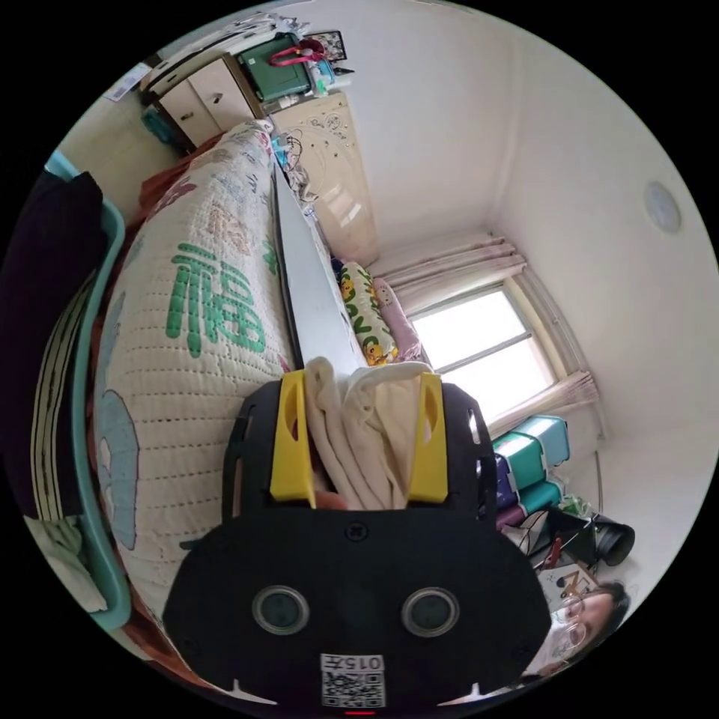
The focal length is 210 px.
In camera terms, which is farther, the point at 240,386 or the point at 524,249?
the point at 524,249

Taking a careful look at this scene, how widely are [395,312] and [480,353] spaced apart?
4.866ft

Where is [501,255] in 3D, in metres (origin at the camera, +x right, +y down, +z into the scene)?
(2.266, -1.799, 2.680)

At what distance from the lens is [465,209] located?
2511 millimetres

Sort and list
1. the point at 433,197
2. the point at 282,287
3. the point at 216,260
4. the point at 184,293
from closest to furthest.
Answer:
the point at 184,293, the point at 216,260, the point at 282,287, the point at 433,197

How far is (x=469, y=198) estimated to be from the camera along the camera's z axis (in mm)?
2309

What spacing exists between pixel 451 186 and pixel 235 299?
337.9 centimetres

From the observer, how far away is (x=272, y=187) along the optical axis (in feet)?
1.860

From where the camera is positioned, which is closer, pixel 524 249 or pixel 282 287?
pixel 282 287

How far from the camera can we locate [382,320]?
2124 mm

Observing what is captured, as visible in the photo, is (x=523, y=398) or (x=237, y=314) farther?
(x=523, y=398)

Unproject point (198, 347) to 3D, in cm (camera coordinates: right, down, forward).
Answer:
(-12.5, -1.5, 13.1)

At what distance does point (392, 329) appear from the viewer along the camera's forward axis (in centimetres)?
218.3

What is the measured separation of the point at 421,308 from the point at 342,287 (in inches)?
49.55

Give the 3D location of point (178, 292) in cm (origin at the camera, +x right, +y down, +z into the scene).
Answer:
(-15.5, -6.3, 13.0)

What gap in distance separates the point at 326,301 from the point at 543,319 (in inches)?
132.28

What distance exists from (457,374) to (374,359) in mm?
1464

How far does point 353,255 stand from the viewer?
9.340 feet

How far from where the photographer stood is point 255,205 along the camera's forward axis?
0.356 metres

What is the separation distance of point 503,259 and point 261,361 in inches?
148.59

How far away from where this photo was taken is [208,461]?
4.09 inches

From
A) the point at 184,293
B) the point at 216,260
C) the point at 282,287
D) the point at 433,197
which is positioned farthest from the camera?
the point at 433,197

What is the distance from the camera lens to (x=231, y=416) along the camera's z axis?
5.37 inches
